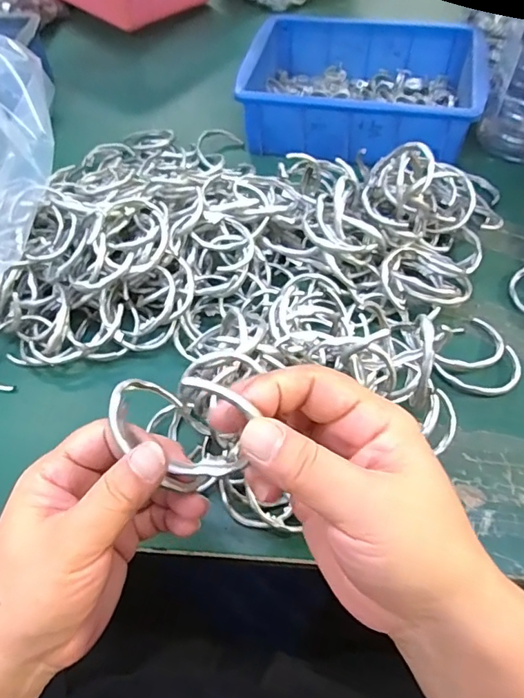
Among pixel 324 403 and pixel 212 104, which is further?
pixel 212 104

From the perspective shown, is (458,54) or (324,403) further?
(458,54)

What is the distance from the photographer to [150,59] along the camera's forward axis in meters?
0.697

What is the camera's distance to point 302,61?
610 millimetres

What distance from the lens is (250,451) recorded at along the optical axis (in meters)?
0.186

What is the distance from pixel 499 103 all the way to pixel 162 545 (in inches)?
20.33

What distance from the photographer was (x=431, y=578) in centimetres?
17.2

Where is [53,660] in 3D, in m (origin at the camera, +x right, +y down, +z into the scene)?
(-0.089, 0.133, 0.211)

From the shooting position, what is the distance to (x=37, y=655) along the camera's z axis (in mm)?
204

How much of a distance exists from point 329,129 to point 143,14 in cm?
37.6

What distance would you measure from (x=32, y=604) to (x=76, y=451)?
6.4 cm

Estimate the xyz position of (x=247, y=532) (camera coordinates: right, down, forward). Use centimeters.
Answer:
(-0.9, 11.9, 32.1)

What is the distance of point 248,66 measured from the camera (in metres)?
0.518

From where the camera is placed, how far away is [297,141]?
1.707ft

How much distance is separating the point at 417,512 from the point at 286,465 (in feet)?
0.156

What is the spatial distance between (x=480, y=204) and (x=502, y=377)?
18.5cm

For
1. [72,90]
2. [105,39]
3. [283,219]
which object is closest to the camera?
[283,219]

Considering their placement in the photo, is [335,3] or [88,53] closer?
[88,53]

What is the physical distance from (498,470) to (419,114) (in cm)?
33.3

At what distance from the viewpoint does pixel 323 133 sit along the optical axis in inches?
20.20

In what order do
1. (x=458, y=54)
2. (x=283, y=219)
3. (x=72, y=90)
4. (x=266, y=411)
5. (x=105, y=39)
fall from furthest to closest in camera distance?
1. (x=105, y=39)
2. (x=72, y=90)
3. (x=458, y=54)
4. (x=283, y=219)
5. (x=266, y=411)

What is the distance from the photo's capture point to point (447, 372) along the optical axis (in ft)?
1.229

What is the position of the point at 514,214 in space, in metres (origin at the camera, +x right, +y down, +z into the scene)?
(0.241, -0.128, 0.473)
